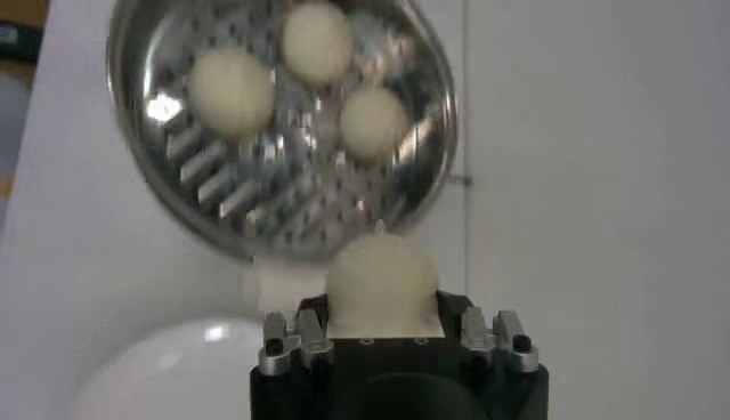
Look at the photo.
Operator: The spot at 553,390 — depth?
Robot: Depth: 19 in.
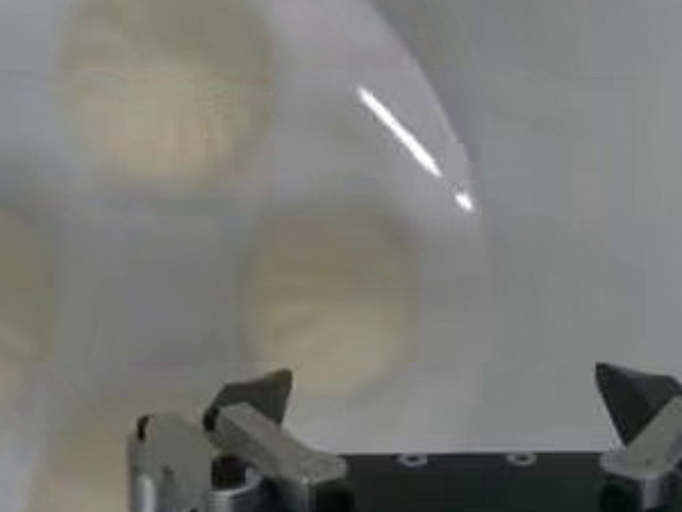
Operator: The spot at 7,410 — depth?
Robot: Depth: 11 in.
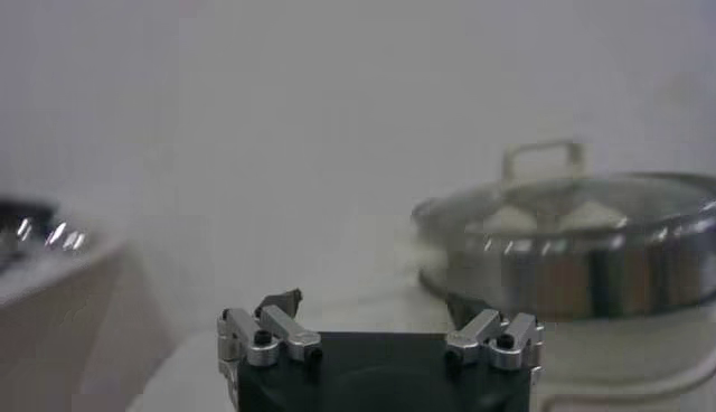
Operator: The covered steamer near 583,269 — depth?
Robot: Depth: 11 in.
